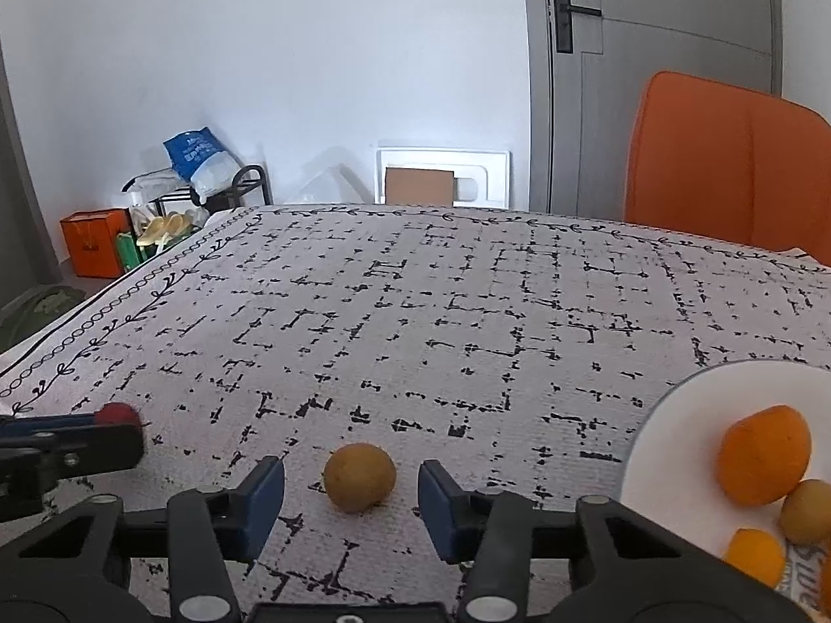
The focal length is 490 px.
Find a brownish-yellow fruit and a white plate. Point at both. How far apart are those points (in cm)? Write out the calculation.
Brownish-yellow fruit: at (359, 477), depth ≈ 17.3 cm
White plate: at (675, 418), depth ≈ 15.1 cm
Offset across the image ≈ 11.9 cm
Depth offset = 17.3 - 15.1 = 2.2 cm
Total distance = √(offset across the image² + depth offset²) = √(11.9² + 2.2²) = 12.1 cm
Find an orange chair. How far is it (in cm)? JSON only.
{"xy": [741, 167], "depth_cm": 49.3}
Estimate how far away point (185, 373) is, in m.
0.260
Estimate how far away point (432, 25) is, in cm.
130.4
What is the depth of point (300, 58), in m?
1.520
